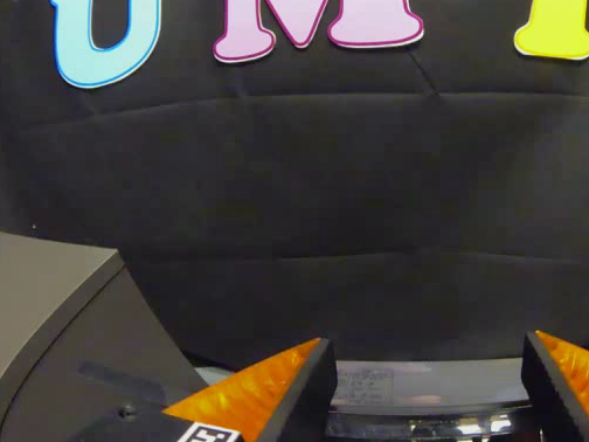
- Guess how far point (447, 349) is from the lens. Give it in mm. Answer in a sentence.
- In camera coordinates, point (447, 349) has a depth of 797 mm.
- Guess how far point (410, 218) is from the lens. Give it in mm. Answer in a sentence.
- In camera coordinates, point (410, 218) has a depth of 652 mm.
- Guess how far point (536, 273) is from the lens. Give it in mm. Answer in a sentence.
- In camera coordinates, point (536, 273) has a depth of 648 mm.
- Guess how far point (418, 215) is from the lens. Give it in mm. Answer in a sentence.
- In camera coordinates, point (418, 215) has a depth of 646 mm.
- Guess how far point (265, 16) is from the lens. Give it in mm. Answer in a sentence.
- In camera coordinates, point (265, 16) has a depth of 539 mm.
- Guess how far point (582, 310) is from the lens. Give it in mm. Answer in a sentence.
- In camera coordinates, point (582, 310) has a depth of 672 mm.
